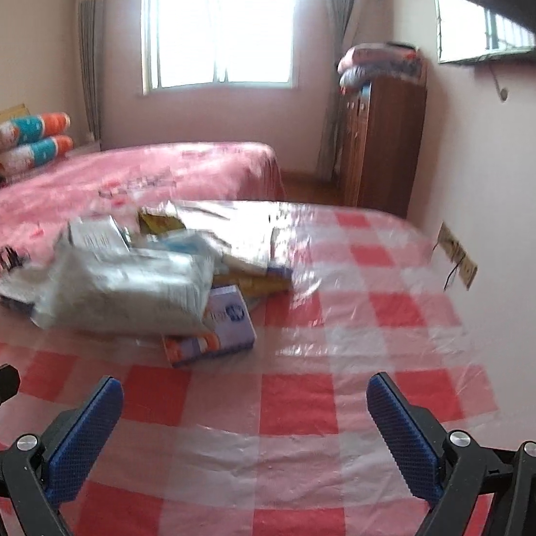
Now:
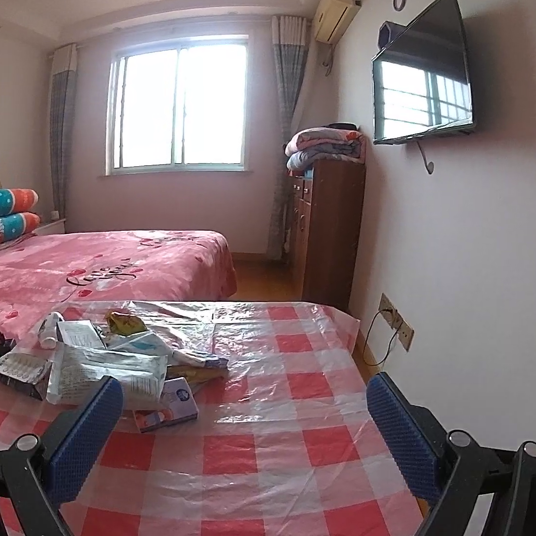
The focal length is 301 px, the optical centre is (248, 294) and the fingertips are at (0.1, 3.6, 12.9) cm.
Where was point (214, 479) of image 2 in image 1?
[276, 442]
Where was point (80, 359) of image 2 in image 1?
[88, 263]
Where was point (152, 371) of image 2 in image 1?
[192, 277]
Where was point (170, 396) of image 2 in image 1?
[216, 314]
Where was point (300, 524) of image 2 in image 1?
[393, 515]
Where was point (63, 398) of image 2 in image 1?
[62, 319]
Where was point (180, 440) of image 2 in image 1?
[227, 379]
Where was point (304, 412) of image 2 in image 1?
[396, 346]
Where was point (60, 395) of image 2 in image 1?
[57, 315]
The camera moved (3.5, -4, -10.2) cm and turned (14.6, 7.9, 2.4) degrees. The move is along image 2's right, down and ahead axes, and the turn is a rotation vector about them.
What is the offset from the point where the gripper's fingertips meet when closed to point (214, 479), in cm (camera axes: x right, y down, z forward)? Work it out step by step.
Match in image 1: (276, 442)
Lens distortion: too large to triangulate
Estimated depth ≈ 25.9 cm
Right of the camera ≈ -3.4 cm
Down from the camera ≈ 18.5 cm
Offset = (right, down, depth) - fingertips = (-3.4, 18.5, 25.9) - (0.1, 3.6, 12.9) = (-3.5, 14.9, 13.0) cm
Would closing now pinch that exact spot? no
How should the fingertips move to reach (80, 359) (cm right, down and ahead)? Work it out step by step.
Match in image 1: (88, 263)
Lens distortion: too large to triangulate
Estimated depth ≈ 29.4 cm
Right of the camera ≈ -18.8 cm
Down from the camera ≈ 7.3 cm
Offset = (right, down, depth) - fingertips = (-18.8, 7.3, 29.4) - (0.1, 3.6, 12.9) = (-18.9, 3.7, 16.5) cm
Would closing now pinch that exact spot? no
